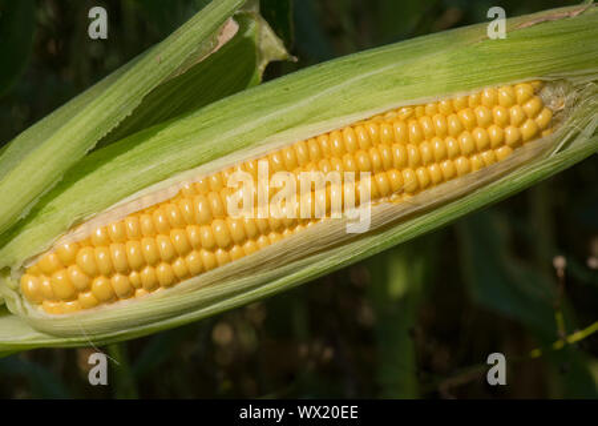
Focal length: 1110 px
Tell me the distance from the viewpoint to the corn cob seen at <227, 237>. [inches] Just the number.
14.0
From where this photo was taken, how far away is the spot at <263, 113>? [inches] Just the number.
14.3
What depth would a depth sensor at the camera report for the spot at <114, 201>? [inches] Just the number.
14.0
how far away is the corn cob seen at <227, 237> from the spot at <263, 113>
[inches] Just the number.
1.7
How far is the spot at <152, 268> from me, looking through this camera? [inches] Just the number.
14.0
